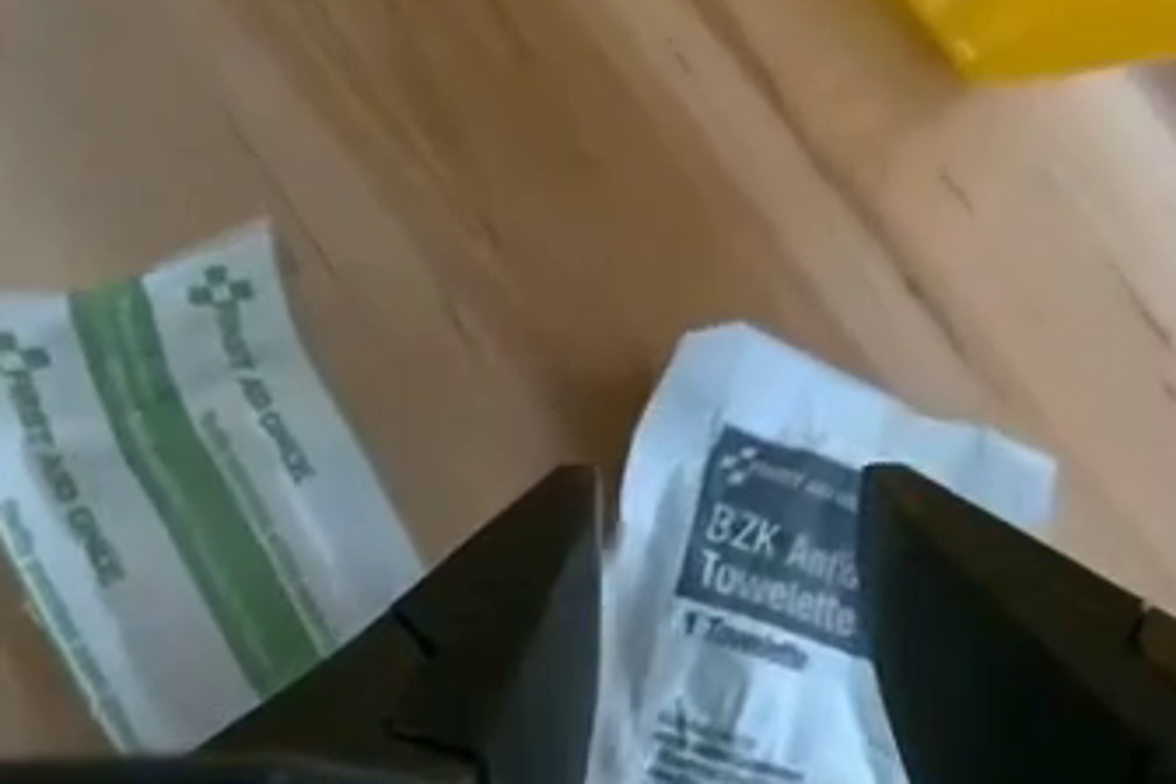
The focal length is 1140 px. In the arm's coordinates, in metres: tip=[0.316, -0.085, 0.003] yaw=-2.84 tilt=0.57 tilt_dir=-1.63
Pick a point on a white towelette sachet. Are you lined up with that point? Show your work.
White towelette sachet: at (789, 600)
Going straight down, the gripper lands at: (710, 506)
Error right in the picture ≈ 0.009 m
Error up in the picture ≈ -0.010 m
Picture right, in the arm's axes = (cos(yaw), sin(yaw)) = (cos(-2.84), sin(-2.84)) = (-0.955, -0.297)
Picture up, in the arm's axes = (-sin(yaw), cos(yaw)) = (0.297, -0.955)
Move = error right × picture right + error up × picture up = 0.009 × (-0.955, -0.297) + (-0.010) × (0.297, -0.955) = (-0.012, 0.007) m
New position = tip + move = (0.316, -0.085) + (-0.012, 0.007) = (0.304, -0.078) m
Distance to move = √((-0.012)² + 0.007²) = 0.014 m
Lined up (within 0.02 m)? 0.014 < 0.02, so yes
